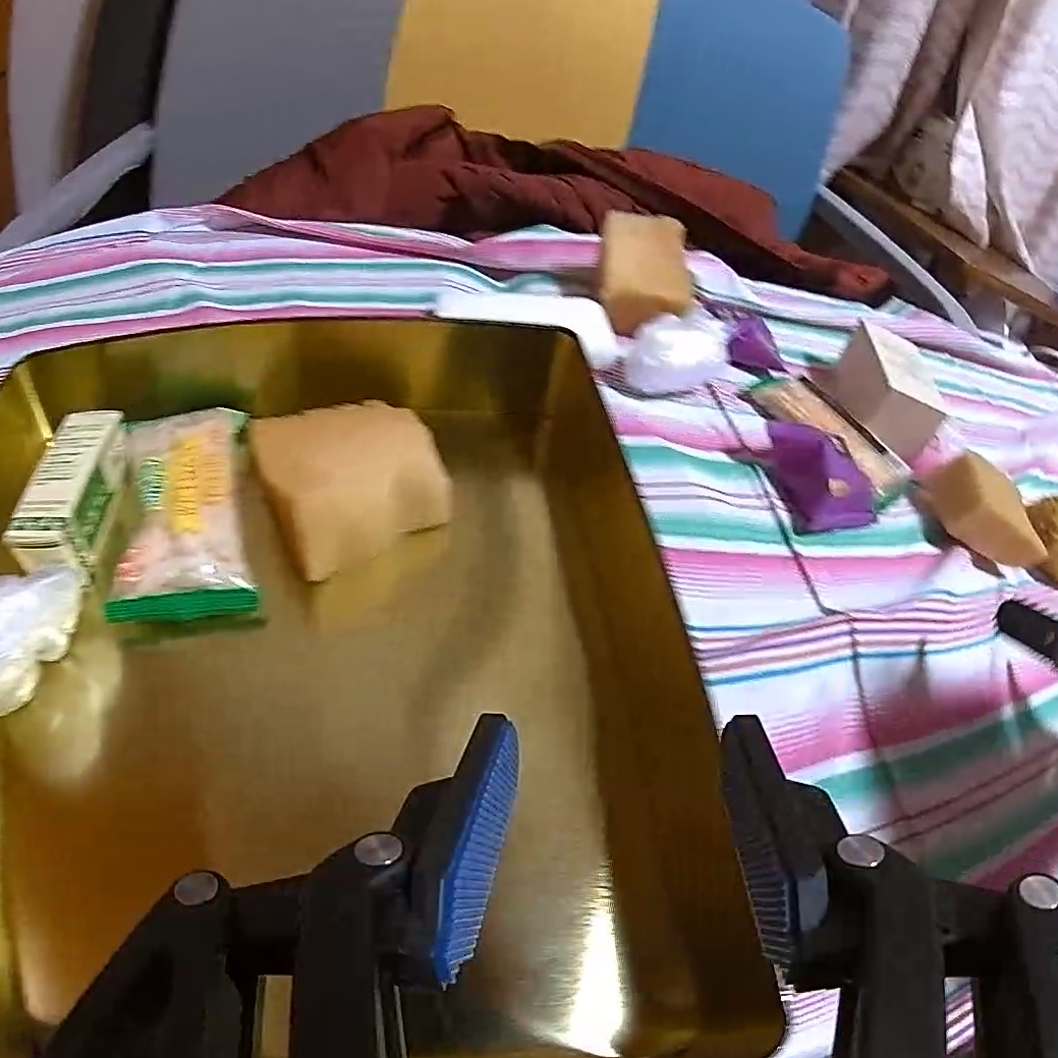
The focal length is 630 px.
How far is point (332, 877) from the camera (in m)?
0.069
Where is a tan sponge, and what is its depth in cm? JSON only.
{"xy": [351, 480], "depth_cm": 20.2}
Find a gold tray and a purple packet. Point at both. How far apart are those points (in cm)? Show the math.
Gold tray: pixel (633, 999), depth ≈ 15.1 cm
Purple packet: pixel (826, 493), depth ≈ 28.9 cm
Offset in the image plane ≈ 18.8 cm
Depth offset = 28.9 − 15.1 = 13.8 cm
Straight-line distance = √(offset in the image plane² + depth offset²) = √(18.8² + 13.8²) = 23.3 cm
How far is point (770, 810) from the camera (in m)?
0.087
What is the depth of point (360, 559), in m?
0.217
